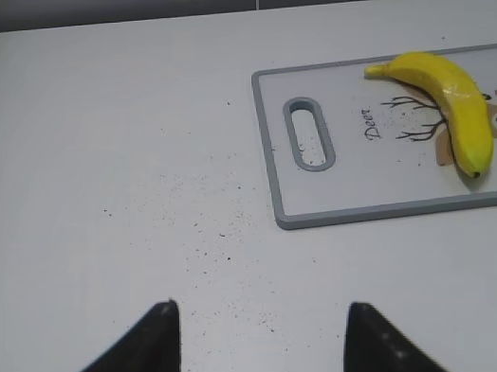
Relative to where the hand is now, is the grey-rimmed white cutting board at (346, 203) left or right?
right
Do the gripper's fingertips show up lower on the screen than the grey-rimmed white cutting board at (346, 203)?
yes
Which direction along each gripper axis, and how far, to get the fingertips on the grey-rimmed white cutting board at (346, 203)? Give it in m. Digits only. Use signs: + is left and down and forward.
-0.078, 0.065, 0.290
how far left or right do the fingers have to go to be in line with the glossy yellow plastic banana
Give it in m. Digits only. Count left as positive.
-0.186
